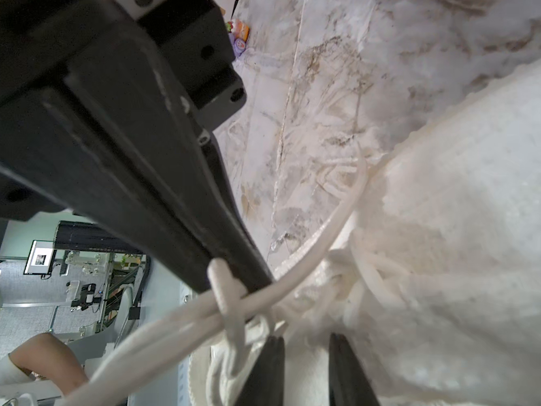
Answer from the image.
Input: Has pixel (292, 360) got more than 5 centimetres of space between it and the camera? Yes or no?
Output: yes
Input: If I'm looking through this camera, how far away is pixel (348, 244) (cm)? Just the number.
Output: 9.5
Input: how far is it pixel (336, 67) to pixel (180, 16)
Give it in cm. Just the number.
Output: 13.2
